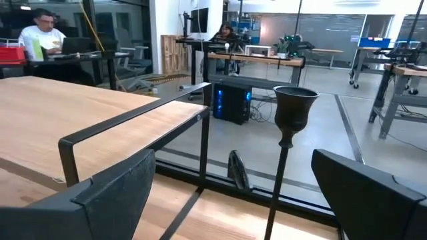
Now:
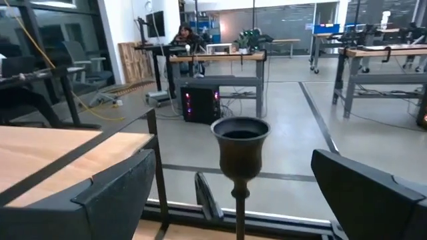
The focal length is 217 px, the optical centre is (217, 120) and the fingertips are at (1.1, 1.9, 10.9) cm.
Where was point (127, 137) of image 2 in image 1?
[183, 104]
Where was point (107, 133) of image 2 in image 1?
[164, 100]
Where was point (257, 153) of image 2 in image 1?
[307, 107]
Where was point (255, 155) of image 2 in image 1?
[305, 108]
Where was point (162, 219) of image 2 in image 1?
[199, 182]
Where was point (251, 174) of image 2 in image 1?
[297, 127]
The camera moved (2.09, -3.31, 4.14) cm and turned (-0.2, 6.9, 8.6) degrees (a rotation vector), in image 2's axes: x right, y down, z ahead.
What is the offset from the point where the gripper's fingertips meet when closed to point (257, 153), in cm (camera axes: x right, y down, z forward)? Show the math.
Match in image 1: (307, 107)
Lens distortion: small
Without the rotation = (307, 107) rotated by (0.2, -6.9, -8.6) degrees = (275, 96)
Parallax in y = 96 - 153 = -57 px
Pixels from centre = 96 - 120 = -24 px
Depth = (focal length × move down - pixels from centre × move ahead) / parallax = (217 × (-3.31) - (-24) × 4.14) / (-57) = (-718.27 - (-99.36)) / (-57) = -618.91 / (-57) = 10.9 cm
Right of the camera = (x - centre x) × depth / focal length = (257 - 217) × 10.9 / 217 = 2.0 cm
Down from the camera = (y - centre y) × depth / focal length = (153 - 120) × 10.9 / 217 = 1.7 cm
Offset = (right, down, depth) - fingertips = (2.0, 1.7, 10.9) - (1.1, 1.9, 10.9) = (0.9, -0.2, 0.0) cm
Between the fingers? yes
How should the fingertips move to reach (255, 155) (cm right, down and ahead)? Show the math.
Match in image 1: (305, 108)
Lens distortion: small
Without the rotation = (305, 108) rotated by (0.2, -6.9, -8.6) degrees = (273, 97)
Parallax in y = 97 - 155 = -58 px
Pixels from centre = 97 - 120 = -23 px
Depth = (focal length × move down - pixels from centre × move ahead) / parallax = (217 × (-3.31) - (-23) × 4.14) / (-58) = (-718.27 - (-95.22)) / (-58) = -623.05 / (-58) = 10.7 cm
Right of the camera = (x - centre x) × depth / focal length = (255 - 217) × 10.7 / 217 = 1.9 cm
Down from the camera = (y - centre y) × depth / focal length = (155 - 120) × 10.7 / 217 = 1.7 cm
Offset = (right, down, depth) - fingertips = (1.9, 1.7, 10.7) - (1.1, 1.9, 10.9) = (0.8, -0.2, -0.2) cm
Between the fingers? yes
